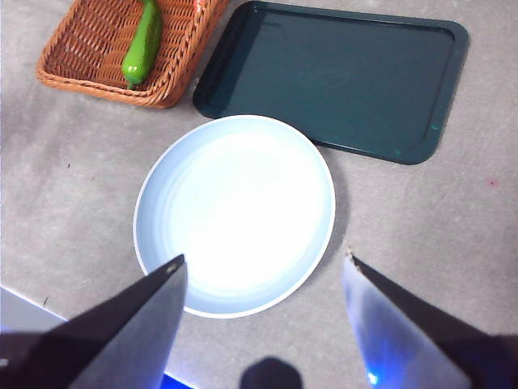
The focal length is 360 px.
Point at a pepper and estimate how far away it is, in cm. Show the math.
Pixel: (139, 60)
Opposite edges: (132, 41), (157, 49)
Apparent span = √((157 - 132)² + (49 - 41)²) = 26 px
Actual span ≈ 3.1 cm
Depth = focal length · actual span / apparent span = 360 · 3.1 / 26 = 42.9 cm
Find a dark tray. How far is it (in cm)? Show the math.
Pixel: (364, 83)
Opposite edges: (218, 44), (451, 98)
Apparent span = √((451 - 218)² + (98 - 44)²) = 239 px
Actual span ≈ 26.9 cm
Depth = focal length · actual span / apparent span = 360 · 26.9 / 239 = 40.5 cm
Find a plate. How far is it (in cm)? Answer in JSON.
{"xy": [236, 198], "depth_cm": 37.5}
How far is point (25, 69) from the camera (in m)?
0.536
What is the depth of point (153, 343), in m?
0.098
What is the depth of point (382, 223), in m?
0.330
